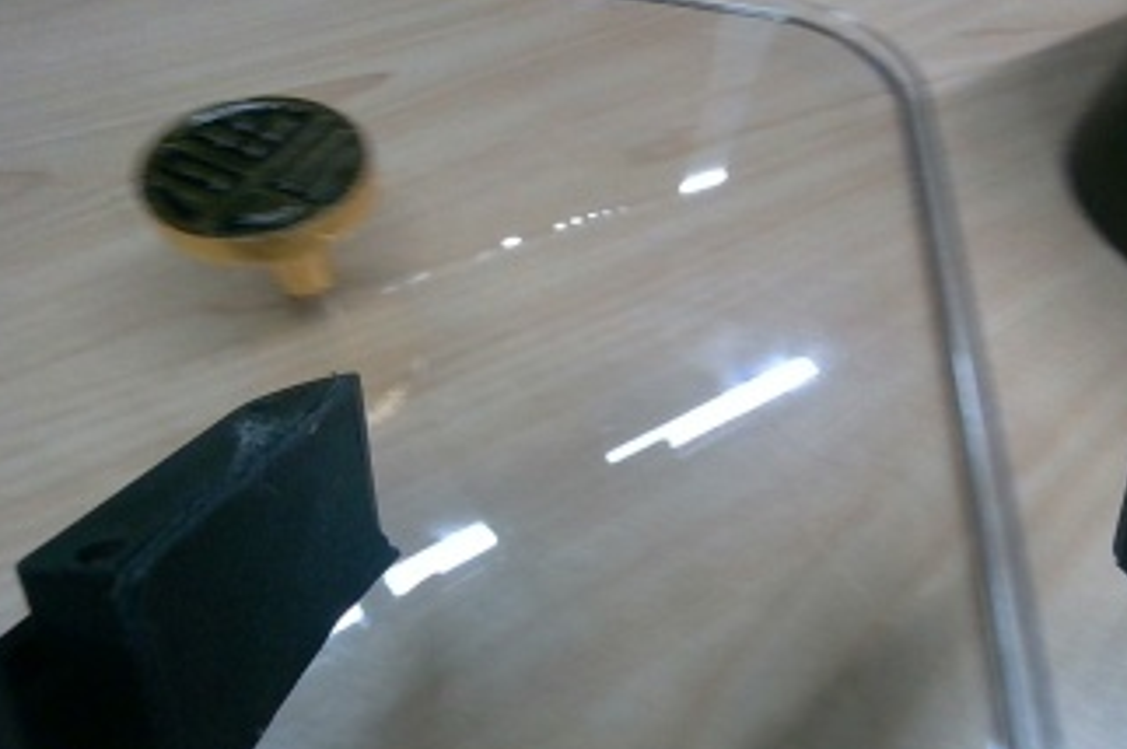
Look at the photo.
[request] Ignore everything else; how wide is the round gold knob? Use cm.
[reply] 3.2
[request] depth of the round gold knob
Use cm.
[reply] 11.2
